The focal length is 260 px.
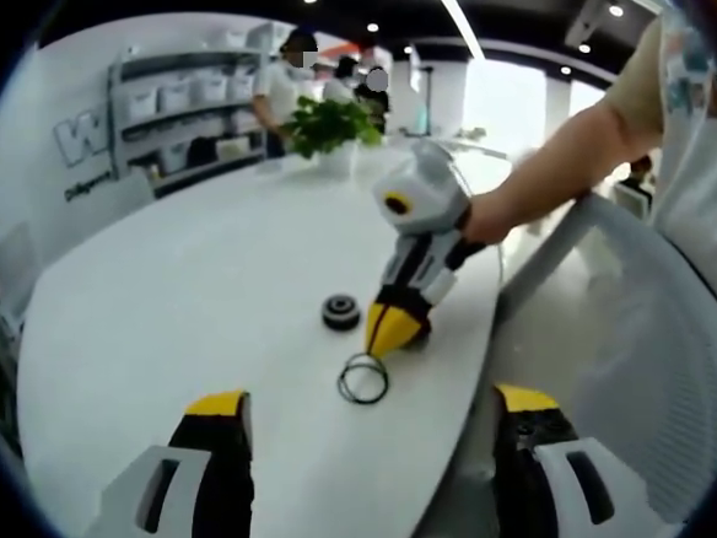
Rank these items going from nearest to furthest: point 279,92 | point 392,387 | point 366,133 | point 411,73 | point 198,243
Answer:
1. point 392,387
2. point 198,243
3. point 366,133
4. point 279,92
5. point 411,73

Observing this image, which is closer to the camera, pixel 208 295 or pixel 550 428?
pixel 550 428

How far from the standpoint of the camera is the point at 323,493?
13.6cm

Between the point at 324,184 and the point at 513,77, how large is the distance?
5.174 m

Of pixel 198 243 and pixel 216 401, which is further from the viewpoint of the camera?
pixel 198 243

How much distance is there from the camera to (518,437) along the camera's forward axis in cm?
6.0

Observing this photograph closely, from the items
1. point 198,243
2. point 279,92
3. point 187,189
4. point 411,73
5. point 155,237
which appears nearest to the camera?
point 198,243

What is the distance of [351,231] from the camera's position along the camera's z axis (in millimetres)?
491

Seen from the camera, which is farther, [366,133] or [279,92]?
[279,92]

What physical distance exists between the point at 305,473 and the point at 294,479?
0.010m

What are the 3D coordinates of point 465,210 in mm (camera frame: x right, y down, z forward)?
(103, -57, 233)

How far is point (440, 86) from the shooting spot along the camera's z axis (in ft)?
13.457

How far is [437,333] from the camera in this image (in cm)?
27.1

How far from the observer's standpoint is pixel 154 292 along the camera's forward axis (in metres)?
0.327

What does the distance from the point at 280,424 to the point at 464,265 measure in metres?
0.337

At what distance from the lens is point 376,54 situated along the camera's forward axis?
3439 mm

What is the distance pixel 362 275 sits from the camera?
1.203ft

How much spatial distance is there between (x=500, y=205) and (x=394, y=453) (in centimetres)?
24.9

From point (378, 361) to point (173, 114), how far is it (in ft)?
7.397

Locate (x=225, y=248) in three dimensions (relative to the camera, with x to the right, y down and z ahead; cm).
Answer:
(-24.7, -3.8, 44.0)

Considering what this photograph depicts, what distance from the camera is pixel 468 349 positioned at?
25.0cm

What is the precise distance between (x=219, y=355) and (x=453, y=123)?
17.801 ft

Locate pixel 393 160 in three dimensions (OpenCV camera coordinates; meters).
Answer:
(0.165, -0.521, 1.170)
